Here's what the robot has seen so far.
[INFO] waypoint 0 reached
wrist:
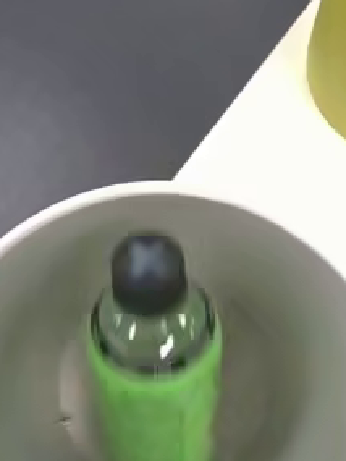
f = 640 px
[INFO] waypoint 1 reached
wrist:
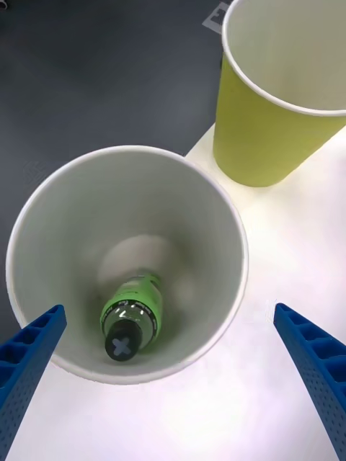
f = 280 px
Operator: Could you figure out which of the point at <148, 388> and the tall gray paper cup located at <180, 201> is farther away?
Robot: The point at <148, 388>.
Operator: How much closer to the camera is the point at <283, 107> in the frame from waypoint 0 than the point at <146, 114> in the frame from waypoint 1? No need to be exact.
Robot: 37 inches.
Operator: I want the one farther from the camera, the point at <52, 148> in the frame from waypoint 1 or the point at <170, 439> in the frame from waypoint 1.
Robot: The point at <52, 148> in the frame from waypoint 1.
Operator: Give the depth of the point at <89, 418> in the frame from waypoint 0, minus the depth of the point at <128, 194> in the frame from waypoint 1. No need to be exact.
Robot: 5 inches.
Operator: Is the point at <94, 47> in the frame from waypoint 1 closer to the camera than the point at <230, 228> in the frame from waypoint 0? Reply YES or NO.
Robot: NO.
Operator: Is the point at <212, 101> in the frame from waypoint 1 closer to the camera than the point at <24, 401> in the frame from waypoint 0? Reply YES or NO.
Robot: NO.
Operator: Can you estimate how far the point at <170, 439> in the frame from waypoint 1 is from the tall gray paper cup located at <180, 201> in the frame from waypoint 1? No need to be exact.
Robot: ~13 inches.
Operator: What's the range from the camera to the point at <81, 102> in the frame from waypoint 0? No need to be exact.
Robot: ~52 inches.
